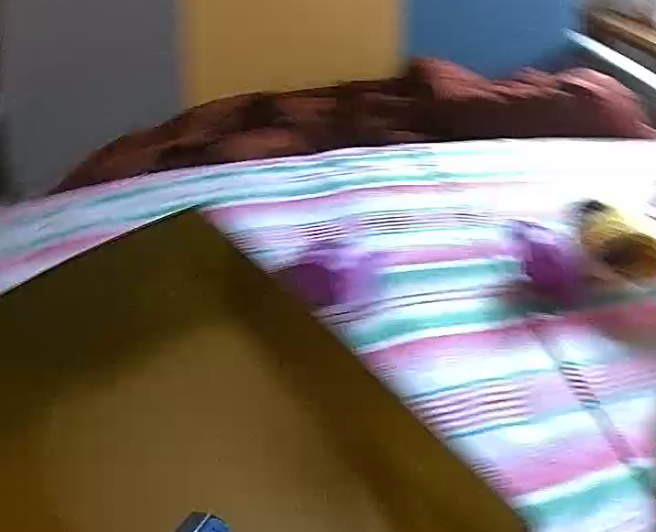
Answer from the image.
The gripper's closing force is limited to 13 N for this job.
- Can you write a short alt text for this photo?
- A blurry view of a striped cloth with purple and yellow objects on it, and a large brownish-gold panel in the foreground.
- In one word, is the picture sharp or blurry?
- Blurry
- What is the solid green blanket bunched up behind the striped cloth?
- The bunched-up fabric behind the striped cloth is reddish-brown, not green.
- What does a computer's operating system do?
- It manages the computer's hardware and lets other programs run and share its resources.
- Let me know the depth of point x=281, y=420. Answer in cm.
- 27.8cm
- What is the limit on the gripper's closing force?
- The closing force is limited to 13 N.
